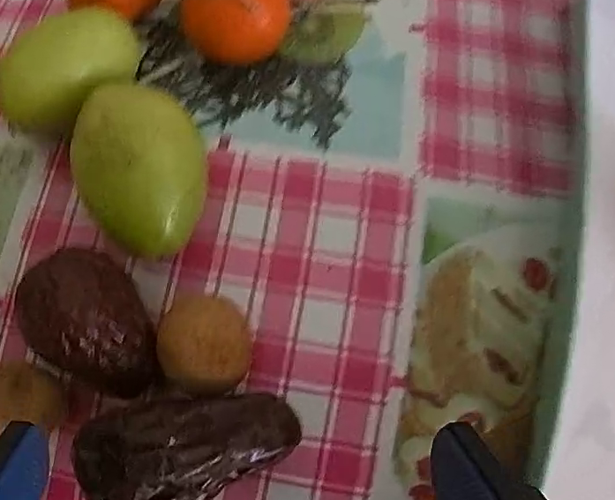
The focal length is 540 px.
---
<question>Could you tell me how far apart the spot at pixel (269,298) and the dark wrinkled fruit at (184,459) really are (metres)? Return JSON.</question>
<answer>{"estimate_m": 0.058}</answer>
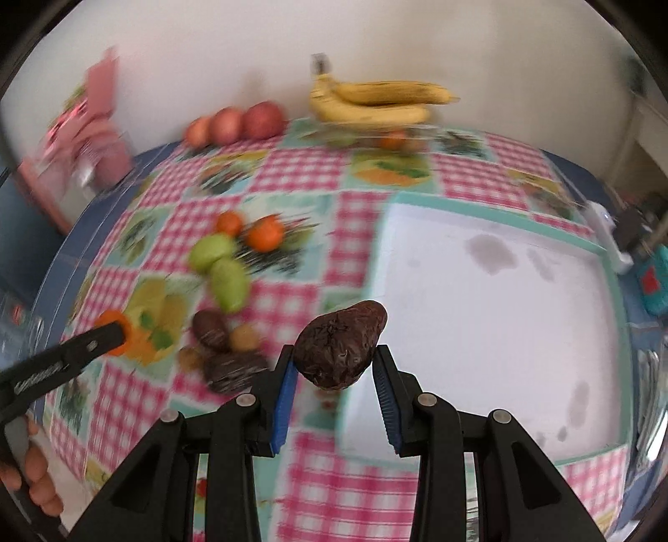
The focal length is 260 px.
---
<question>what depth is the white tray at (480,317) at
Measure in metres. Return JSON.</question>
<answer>{"estimate_m": 0.194}</answer>
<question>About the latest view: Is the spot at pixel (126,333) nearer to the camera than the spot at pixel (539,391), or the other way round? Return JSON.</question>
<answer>{"estimate": "spot at pixel (126,333)"}</answer>
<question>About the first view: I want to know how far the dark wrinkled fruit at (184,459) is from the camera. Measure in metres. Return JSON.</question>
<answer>{"estimate_m": 0.111}</answer>
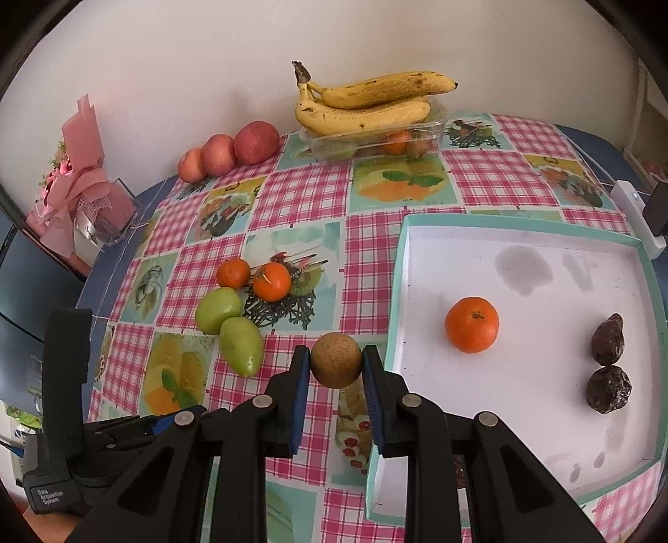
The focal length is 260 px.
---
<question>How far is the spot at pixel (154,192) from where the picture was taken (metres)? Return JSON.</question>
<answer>{"estimate_m": 0.512}</answer>
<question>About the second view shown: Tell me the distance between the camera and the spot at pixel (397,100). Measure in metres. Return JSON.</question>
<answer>{"estimate_m": 0.290}</answer>
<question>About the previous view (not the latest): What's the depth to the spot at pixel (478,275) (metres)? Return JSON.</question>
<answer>{"estimate_m": 0.214}</answer>
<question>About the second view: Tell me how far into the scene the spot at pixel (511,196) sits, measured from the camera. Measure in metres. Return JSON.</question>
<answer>{"estimate_m": 0.260}</answer>
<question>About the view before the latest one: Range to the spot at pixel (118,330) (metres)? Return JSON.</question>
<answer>{"estimate_m": 0.126}</answer>
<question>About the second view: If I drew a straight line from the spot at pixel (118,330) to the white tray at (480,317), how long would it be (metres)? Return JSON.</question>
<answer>{"estimate_m": 0.279}</answer>
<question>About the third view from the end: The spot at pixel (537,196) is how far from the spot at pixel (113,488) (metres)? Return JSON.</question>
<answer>{"estimate_m": 0.149}</answer>
